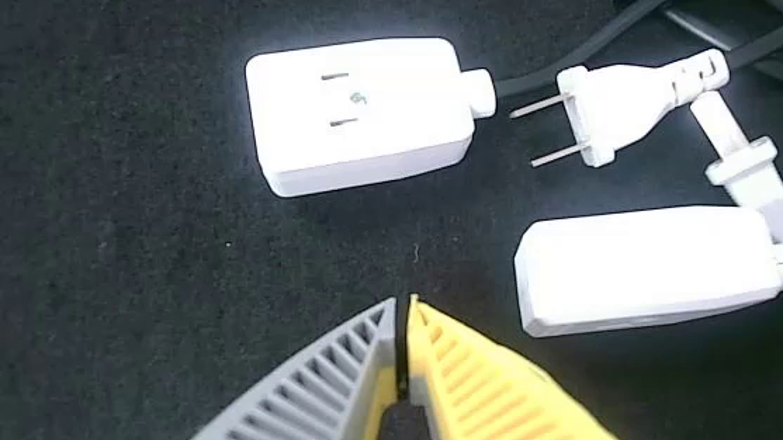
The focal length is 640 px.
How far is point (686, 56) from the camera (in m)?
0.166
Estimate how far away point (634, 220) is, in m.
0.135
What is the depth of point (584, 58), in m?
0.165
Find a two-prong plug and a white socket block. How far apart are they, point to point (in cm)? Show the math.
Two-prong plug: at (617, 120), depth ≈ 14.9 cm
White socket block: at (357, 125), depth ≈ 14.3 cm
Gap across the image ≈ 6.0 cm
Depth gap = 14.9 − 14.3 = 0.6 cm
Distance = √(gap across the image² + depth gap²) = √(6.0² + 0.6²) = 6.0 cm
